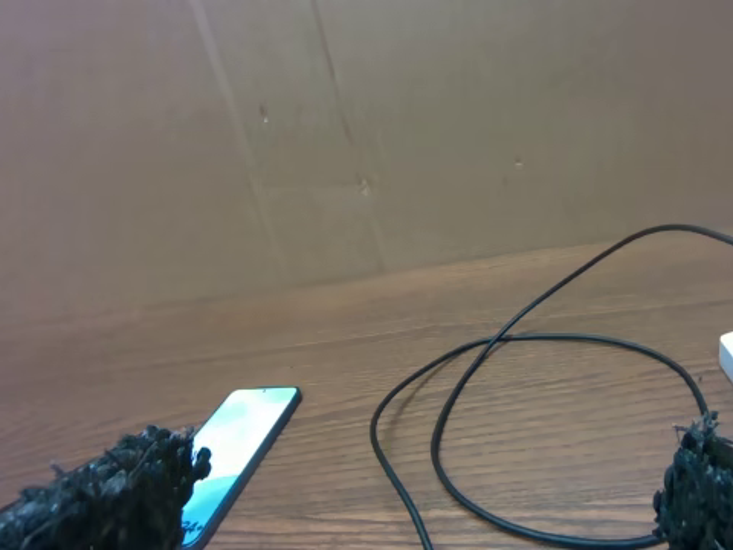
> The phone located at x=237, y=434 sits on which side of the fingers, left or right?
left
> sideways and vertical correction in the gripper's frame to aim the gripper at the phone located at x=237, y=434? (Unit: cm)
16.4 left, 21.9 down
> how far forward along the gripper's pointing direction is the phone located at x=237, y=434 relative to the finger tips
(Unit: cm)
24.1
